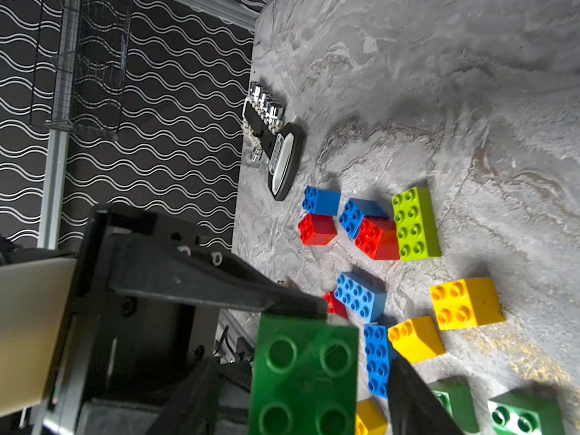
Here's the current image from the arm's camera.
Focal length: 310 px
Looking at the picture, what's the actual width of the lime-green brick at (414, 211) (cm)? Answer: Somewhere near 3.7 cm.
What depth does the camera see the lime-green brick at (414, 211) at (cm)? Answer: It's about 29.4 cm away.
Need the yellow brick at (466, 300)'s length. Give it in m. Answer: 0.049 m.
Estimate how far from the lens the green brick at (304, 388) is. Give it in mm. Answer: Roughly 91 mm.
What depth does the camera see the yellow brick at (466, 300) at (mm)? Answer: 227 mm from the camera.
